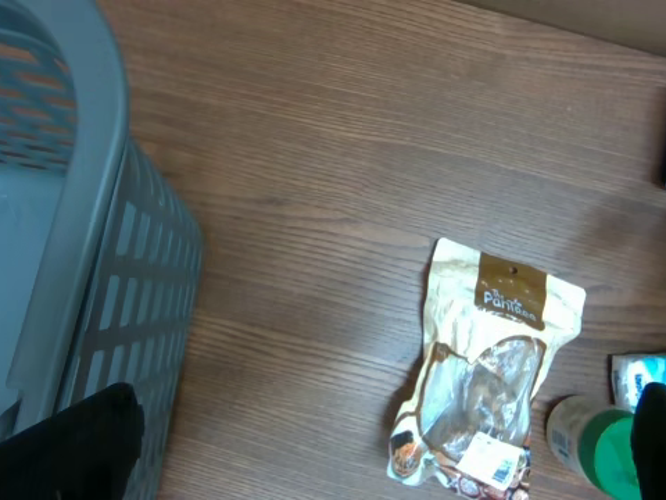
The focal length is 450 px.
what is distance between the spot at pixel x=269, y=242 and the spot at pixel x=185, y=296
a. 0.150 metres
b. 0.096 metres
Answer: b
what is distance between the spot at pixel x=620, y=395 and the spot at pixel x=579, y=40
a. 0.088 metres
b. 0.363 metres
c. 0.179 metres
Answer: b
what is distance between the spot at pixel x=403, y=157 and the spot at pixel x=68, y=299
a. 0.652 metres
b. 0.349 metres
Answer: b
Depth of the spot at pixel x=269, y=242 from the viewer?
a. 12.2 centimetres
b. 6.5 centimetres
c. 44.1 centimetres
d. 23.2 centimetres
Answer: c
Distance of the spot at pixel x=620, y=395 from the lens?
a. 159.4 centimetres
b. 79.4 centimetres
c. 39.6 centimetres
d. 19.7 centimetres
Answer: c
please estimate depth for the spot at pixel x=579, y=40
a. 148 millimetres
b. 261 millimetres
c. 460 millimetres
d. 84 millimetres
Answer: c
